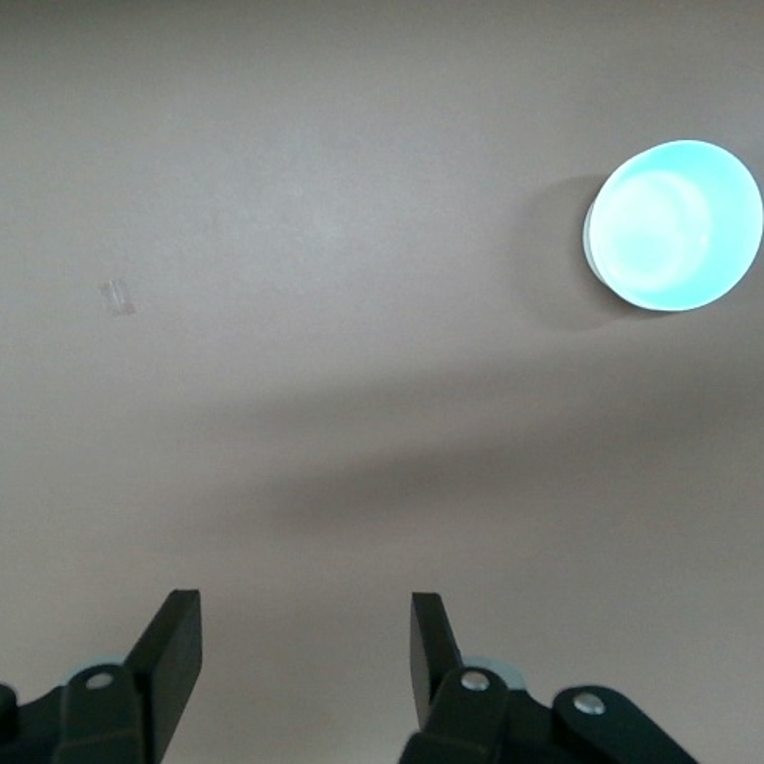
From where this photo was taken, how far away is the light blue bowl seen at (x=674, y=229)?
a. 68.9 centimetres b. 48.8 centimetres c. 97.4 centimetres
b
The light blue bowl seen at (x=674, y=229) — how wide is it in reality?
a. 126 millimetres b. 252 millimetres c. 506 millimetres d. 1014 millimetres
a
